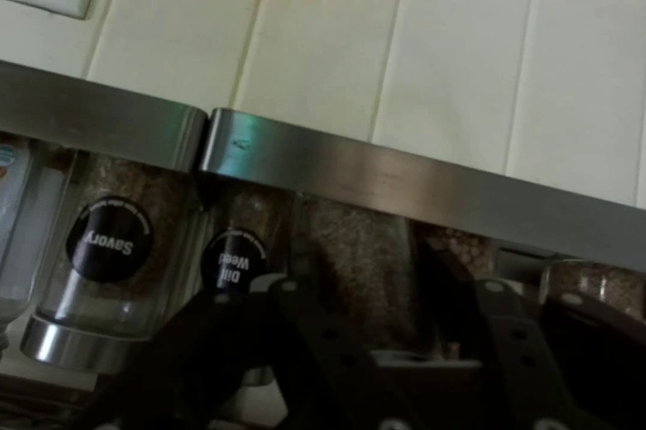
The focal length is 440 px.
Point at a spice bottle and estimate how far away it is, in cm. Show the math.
Pixel: (359, 236)
Endpoints: (350, 205), (384, 349)
Span in the image = √((384 − 350)² + (349 − 205)²) = 148 px
Real span ≈ 5.2 cm
Distance = focal length × real span ÷ span in the image = 440 × 5.2 ÷ 148 = 15.5 cm
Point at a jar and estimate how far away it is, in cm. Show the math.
Pixel: (99, 314)
Endpoints: (58, 251), (171, 285)
Span in the image = √((171 − 58)² + (285 − 251)²) = 118 px
Real span ≈ 4.3 cm
Distance = focal length × real span ÷ span in the image = 440 × 4.3 ÷ 118 = 16.0 cm
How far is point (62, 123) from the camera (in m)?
0.15
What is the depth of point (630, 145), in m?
0.27
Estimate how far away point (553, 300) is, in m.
0.12
